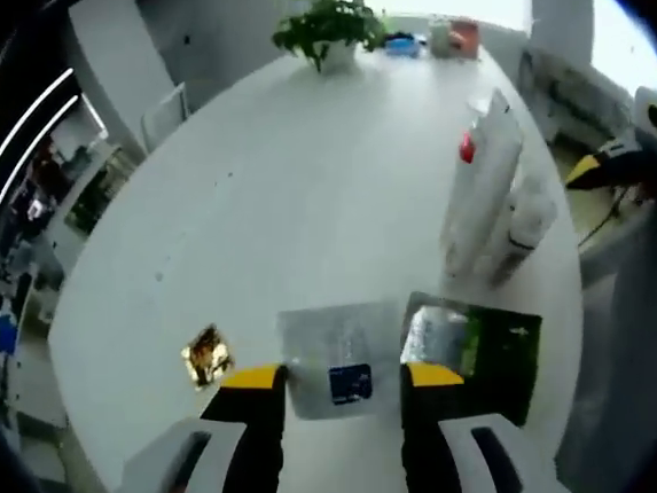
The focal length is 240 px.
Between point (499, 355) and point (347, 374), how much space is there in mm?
173

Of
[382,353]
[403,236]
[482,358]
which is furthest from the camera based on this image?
[403,236]

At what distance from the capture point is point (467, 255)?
17.2 centimetres

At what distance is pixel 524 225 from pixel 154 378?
1.480ft

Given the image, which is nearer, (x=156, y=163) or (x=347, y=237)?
(x=347, y=237)

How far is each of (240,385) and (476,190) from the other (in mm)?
168

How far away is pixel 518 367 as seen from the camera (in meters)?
0.163

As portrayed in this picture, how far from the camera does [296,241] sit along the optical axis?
1.010 feet

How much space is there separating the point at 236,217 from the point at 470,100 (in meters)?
0.595

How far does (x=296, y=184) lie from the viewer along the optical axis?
1.210 feet

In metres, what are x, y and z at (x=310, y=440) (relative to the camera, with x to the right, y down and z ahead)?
(-0.018, 0.184, 0.178)

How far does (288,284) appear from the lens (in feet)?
0.905

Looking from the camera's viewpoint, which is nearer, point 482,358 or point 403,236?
point 482,358

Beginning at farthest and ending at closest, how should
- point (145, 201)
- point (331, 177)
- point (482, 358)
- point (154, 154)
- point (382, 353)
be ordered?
point (154, 154) > point (145, 201) > point (331, 177) > point (482, 358) > point (382, 353)

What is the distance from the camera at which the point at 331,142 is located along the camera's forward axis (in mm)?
414

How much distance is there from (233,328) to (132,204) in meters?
0.552

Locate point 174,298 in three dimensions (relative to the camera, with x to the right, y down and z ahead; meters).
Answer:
(-0.227, 0.075, 0.303)

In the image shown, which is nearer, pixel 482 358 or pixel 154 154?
pixel 482 358

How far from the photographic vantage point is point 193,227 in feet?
1.230

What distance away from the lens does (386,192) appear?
321mm

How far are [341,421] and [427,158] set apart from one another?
1.213 feet

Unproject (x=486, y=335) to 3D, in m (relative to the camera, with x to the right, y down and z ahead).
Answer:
(0.155, 0.086, 0.191)

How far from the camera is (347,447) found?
0.168 metres
